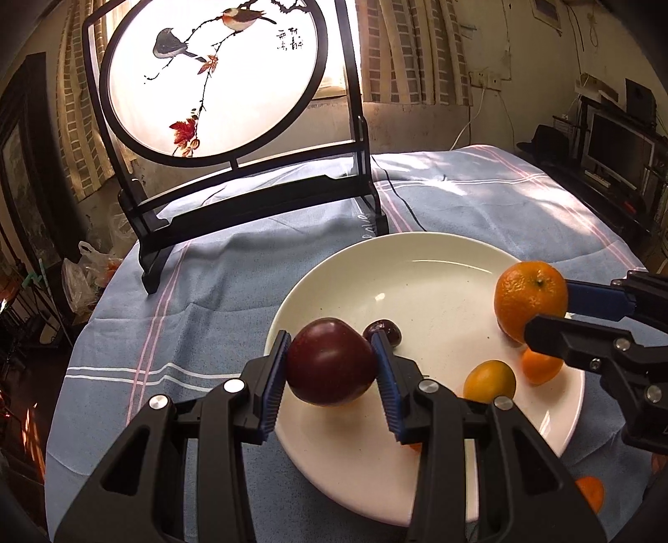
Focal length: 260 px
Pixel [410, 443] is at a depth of 6.5 centimeters.
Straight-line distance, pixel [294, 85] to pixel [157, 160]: 19.8 centimeters.
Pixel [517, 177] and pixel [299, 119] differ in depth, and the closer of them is pixel [517, 177].
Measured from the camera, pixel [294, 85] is 25.2 centimeters away.
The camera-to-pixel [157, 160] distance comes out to 25.2 centimeters.
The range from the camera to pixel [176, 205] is 49.5 centimeters.
